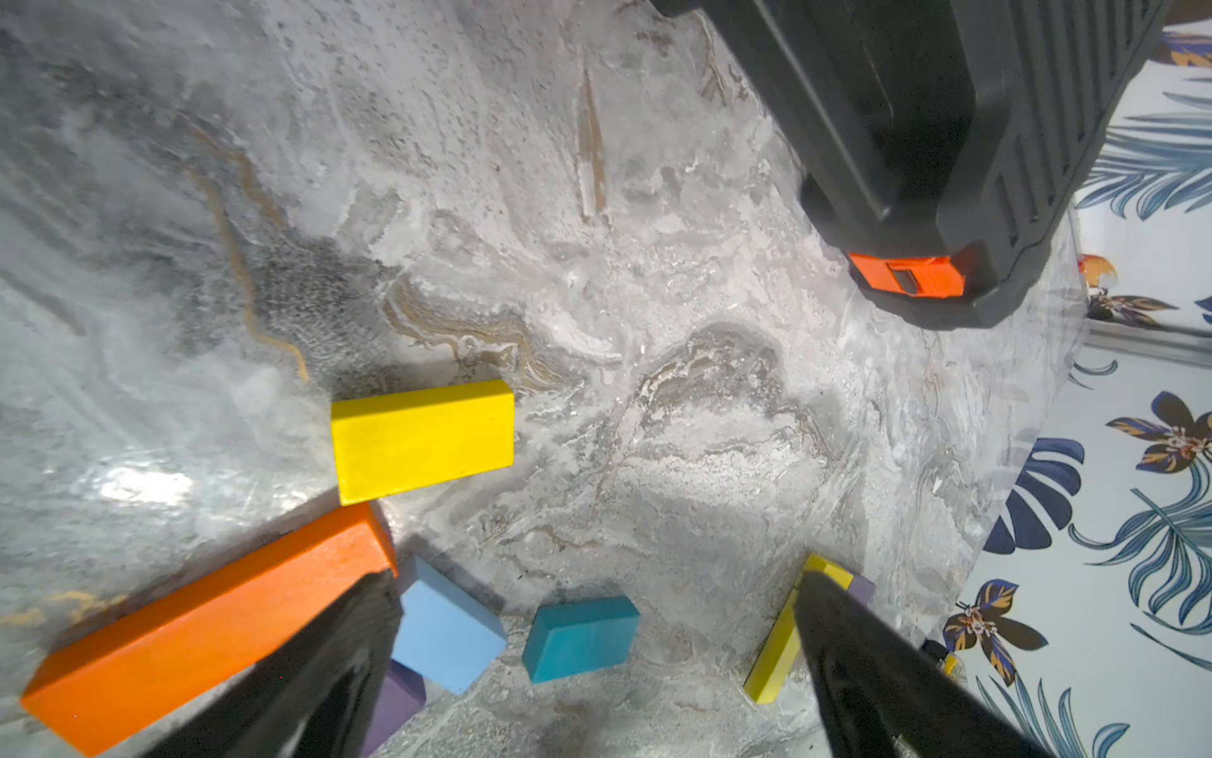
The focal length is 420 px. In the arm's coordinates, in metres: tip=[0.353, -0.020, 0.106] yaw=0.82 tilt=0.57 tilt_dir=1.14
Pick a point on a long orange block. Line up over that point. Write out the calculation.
Long orange block: pixel (196, 630)
Spot straight below the gripper: (488, 446)
Error right in the image: about -0.092 m
Error up in the image: about -0.034 m
Image right, in the arm's axes = (cos(yaw), sin(yaw)) = (cos(0.82), sin(0.82)) = (0.682, 0.731)
Image up, in the arm's axes = (-sin(yaw), cos(yaw)) = (-0.731, 0.682)
Move = error right * image right + error up * image up = -0.092 * (0.682, 0.731) + (-0.034) * (-0.731, 0.682) = (-0.038, -0.090) m
New position = tip + move = (0.353, -0.020) + (-0.038, -0.090) = (0.315, -0.110) m
Distance to move = sqrt((-0.038)^2 + (-0.090)^2) = 0.098 m
Lined up to begin with (within 0.02 m)? 0.098 >= 0.02, so no
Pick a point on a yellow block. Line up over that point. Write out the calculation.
Yellow block: pixel (423, 439)
Spot straight below the gripper: (488, 446)
Error right in the image: about -0.023 m
Error up in the image: about 0.009 m
Image right, in the arm's axes = (cos(yaw), sin(yaw)) = (cos(0.82), sin(0.82)) = (0.682, 0.731)
Image up, in the arm's axes = (-sin(yaw), cos(yaw)) = (-0.731, 0.682)
Move = error right * image right + error up * image up = -0.023 * (0.682, 0.731) + 0.009 * (-0.731, 0.682) = (-0.022, -0.011) m
New position = tip + move = (0.353, -0.020) + (-0.022, -0.011) = (0.331, -0.031) m
Distance to move = sqrt((-0.022)^2 + (-0.011)^2) = 0.025 m
Lined up to begin with (within 0.02 m)? 0.025 >= 0.02, so no
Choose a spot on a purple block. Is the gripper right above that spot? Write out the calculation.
Purple block: pixel (393, 702)
Spot straight below the gripper: (488, 446)
Error right in the image: about -0.046 m
Error up in the image: about -0.095 m
Image right, in the arm's axes = (cos(yaw), sin(yaw)) = (cos(0.82), sin(0.82)) = (0.682, 0.731)
Image up, in the arm's axes = (-sin(yaw), cos(yaw)) = (-0.731, 0.682)
Move = error right * image right + error up * image up = -0.046 * (0.682, 0.731) + (-0.095) * (-0.731, 0.682) = (0.038, -0.098) m
New position = tip + move = (0.353, -0.020) + (0.038, -0.098) = (0.391, -0.118) m
Distance to move = sqrt(0.038^2 + (-0.098)^2) = 0.105 m
Lined up (within 0.02 m)? 0.105 >= 0.02, so no
